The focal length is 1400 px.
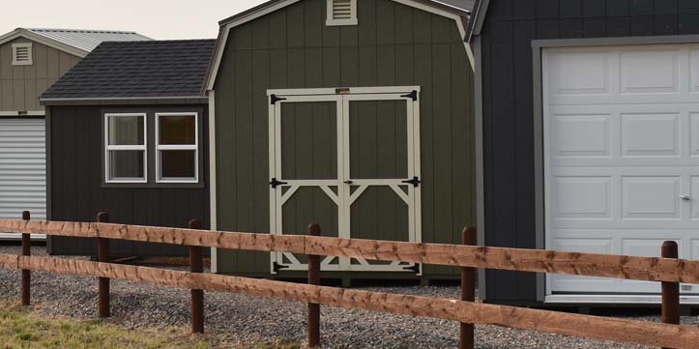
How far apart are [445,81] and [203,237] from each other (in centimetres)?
486

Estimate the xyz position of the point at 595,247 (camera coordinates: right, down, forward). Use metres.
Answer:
(2.51, 0.75, 14.75)

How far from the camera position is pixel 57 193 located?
21.4m

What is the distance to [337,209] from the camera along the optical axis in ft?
58.6

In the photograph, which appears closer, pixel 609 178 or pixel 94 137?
pixel 609 178

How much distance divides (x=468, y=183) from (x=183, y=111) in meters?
5.25

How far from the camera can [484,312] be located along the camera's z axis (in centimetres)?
1107

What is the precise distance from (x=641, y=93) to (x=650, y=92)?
0.09 meters

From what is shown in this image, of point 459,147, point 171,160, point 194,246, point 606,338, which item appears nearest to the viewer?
point 606,338

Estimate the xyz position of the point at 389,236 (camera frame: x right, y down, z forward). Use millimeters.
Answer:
(488, 773, 17681)

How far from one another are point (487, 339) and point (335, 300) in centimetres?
139

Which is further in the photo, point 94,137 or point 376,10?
point 94,137

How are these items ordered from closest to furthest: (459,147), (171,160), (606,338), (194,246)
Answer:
1. (606,338)
2. (194,246)
3. (459,147)
4. (171,160)

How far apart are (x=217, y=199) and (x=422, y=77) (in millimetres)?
3115

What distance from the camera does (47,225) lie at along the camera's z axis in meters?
16.0

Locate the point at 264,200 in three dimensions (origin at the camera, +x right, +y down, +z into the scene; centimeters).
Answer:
(-110, 34, 1810)

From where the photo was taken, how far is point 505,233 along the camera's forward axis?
1489 centimetres

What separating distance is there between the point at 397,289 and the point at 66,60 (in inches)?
343

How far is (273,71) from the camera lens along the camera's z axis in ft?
58.9

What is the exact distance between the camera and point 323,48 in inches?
701

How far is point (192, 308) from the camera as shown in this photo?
1387cm

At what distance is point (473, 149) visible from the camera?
17.6 metres

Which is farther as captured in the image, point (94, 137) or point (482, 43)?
point (94, 137)
